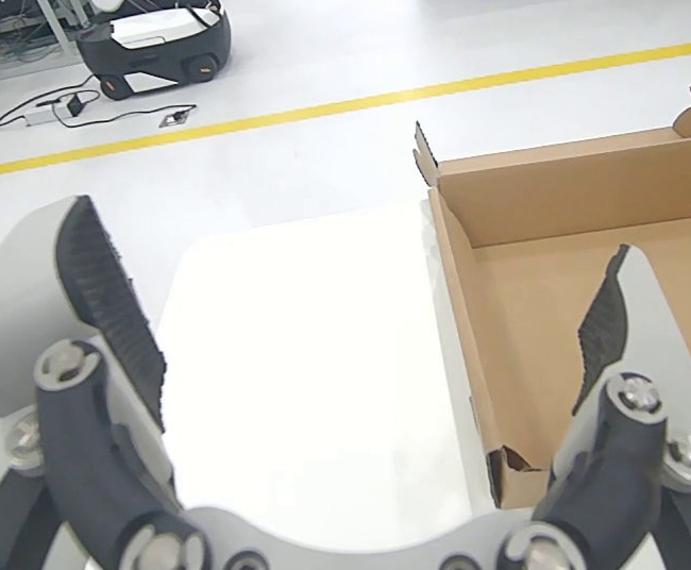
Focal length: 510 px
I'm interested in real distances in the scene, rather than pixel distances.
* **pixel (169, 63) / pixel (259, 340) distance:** 240.3 centimeters.
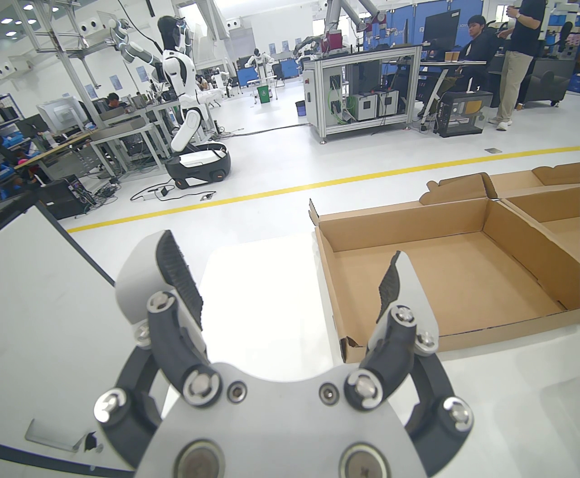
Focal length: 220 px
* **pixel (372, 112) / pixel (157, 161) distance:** 301.3 centimeters.
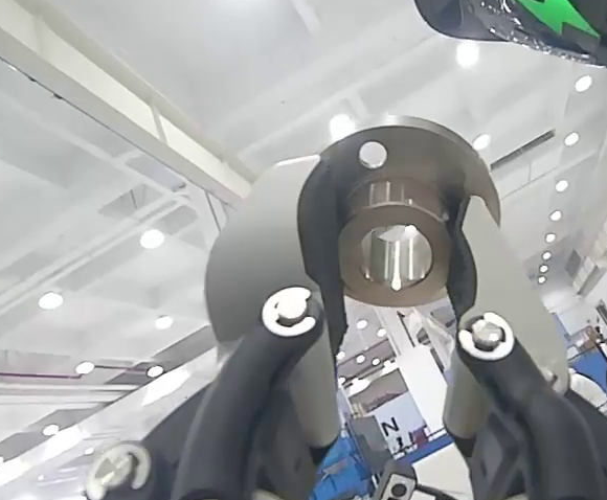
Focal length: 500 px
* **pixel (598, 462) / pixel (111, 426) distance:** 998.2 centimeters.
